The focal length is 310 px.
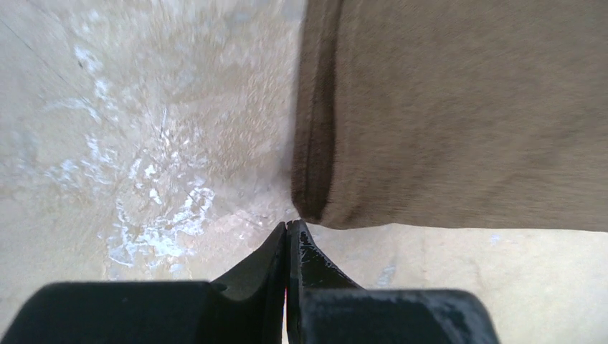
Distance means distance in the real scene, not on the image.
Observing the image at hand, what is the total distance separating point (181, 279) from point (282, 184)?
0.087 m

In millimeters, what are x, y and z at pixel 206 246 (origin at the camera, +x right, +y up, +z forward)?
(-59, -41, 178)

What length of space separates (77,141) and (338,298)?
15.9cm

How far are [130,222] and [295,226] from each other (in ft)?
0.296

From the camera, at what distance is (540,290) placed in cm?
26.2

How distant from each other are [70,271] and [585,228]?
0.355 m

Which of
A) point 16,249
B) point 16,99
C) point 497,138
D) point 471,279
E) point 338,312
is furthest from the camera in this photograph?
point 471,279

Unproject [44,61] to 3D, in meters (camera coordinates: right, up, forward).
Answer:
(-0.113, 0.048, 0.130)

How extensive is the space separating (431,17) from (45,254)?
9.29 inches

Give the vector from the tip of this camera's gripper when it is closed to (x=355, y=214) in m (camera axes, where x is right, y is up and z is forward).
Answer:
(0.036, 0.001, 0.041)

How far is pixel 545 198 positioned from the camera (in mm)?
214

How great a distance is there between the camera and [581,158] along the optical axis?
21.0 centimetres

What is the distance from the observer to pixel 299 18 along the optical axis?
0.145 meters

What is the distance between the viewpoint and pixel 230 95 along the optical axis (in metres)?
0.151

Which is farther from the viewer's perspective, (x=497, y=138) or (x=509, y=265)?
(x=509, y=265)

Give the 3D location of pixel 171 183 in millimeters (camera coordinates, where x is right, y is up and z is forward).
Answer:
(-72, -4, 160)

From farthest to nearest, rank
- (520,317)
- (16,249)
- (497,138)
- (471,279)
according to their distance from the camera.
1. (520,317)
2. (471,279)
3. (497,138)
4. (16,249)

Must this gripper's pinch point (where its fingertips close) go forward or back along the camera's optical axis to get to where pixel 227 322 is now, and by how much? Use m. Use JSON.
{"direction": "back", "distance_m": 0.102}

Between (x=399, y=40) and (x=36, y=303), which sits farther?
(x=399, y=40)

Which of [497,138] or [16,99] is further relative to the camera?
[497,138]

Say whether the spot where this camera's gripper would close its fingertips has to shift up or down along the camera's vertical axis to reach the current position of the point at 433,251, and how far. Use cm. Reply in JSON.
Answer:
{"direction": "down", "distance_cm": 2.9}

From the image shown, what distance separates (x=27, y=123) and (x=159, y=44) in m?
0.069

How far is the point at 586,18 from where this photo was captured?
0.178m

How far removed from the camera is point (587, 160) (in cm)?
21.2

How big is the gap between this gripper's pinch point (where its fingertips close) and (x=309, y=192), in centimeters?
3.4

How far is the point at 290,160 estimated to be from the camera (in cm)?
17.0

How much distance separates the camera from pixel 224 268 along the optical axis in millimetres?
185
